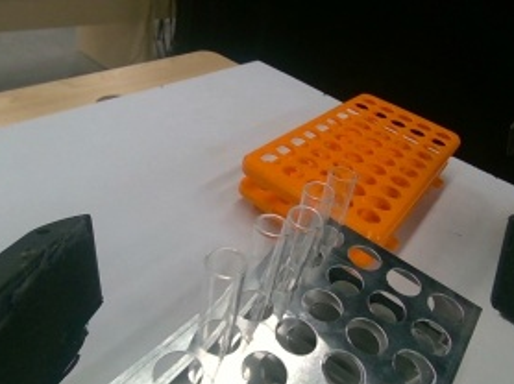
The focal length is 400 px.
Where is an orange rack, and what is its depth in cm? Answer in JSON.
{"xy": [368, 137], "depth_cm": 39.1}
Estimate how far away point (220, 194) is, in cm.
35.6
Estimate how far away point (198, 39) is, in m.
1.444
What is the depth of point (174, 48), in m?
1.491
